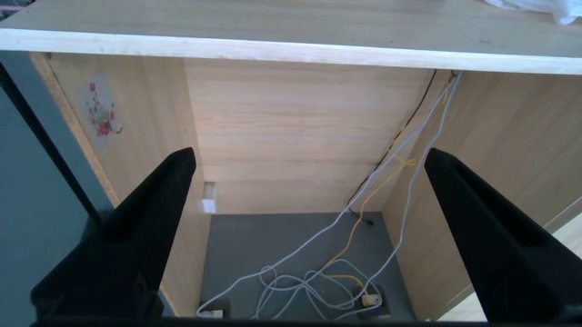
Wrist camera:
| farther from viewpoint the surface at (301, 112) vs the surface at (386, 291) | surface at (386, 291) |
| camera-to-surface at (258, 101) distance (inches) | 33.5 |
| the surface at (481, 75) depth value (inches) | 29.9 |
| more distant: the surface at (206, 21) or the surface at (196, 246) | surface at (196, 246) |
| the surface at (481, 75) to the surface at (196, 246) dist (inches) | 36.2 |
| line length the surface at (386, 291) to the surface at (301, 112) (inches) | 27.7 |
